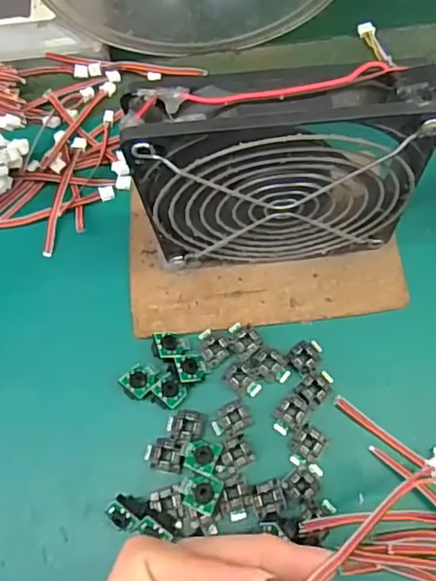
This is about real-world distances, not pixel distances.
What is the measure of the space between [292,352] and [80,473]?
0.375ft

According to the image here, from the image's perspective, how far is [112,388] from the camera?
0.29 m

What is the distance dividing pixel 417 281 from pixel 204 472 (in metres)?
0.15

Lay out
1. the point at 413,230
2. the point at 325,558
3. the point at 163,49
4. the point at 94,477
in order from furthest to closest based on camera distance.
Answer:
the point at 163,49
the point at 413,230
the point at 94,477
the point at 325,558

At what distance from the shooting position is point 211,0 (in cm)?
33.7

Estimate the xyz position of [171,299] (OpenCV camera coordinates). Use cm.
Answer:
(-2.4, 0.4, 30.1)

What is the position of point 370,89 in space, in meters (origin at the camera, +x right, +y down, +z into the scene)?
(0.057, -0.075, 0.201)

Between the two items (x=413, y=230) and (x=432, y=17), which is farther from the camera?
(x=432, y=17)

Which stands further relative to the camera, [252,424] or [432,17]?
[432,17]

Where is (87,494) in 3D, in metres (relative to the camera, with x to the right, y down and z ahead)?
(-0.059, 0.092, 0.274)

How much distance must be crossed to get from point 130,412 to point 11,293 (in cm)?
9.5

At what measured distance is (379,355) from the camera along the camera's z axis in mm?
285

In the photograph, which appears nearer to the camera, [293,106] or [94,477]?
[293,106]

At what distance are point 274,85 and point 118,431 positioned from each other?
17.7cm

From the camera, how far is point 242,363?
28.2 centimetres

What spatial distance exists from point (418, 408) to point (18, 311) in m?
0.21

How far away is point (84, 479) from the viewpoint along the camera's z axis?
0.28 m

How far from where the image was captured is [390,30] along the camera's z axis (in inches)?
14.04

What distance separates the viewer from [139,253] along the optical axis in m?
0.31

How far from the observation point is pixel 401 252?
303 millimetres

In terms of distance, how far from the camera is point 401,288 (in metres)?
0.29

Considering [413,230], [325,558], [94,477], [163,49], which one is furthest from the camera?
[163,49]

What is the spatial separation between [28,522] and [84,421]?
48mm
